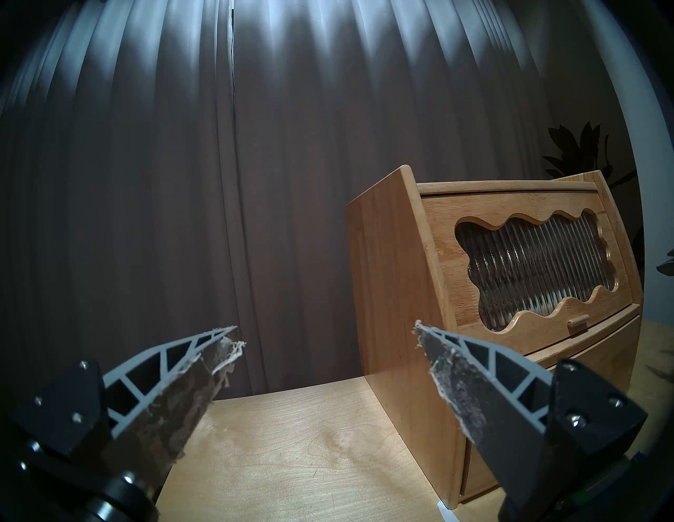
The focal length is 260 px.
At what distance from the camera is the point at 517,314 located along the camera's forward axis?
270mm

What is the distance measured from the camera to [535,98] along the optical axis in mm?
1321

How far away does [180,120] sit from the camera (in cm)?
96.1

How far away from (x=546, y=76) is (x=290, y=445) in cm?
230.2

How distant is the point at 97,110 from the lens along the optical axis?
2.895ft

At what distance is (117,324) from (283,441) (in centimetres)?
99.0

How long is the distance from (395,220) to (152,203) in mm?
1047

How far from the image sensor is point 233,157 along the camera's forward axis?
1.016m

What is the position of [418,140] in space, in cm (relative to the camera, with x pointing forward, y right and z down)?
(116.5, 40.3, -56.6)

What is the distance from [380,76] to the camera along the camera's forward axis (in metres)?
1.165

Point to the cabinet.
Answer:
(398,291)

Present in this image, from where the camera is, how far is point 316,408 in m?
0.468

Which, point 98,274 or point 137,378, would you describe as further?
point 98,274

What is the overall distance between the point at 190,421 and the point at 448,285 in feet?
0.833

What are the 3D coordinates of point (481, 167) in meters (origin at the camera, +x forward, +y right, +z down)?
(1.198, 0.733, -0.457)

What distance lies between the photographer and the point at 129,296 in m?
0.947

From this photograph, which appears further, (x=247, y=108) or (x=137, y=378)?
(x=247, y=108)

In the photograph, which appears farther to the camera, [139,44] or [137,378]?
[139,44]
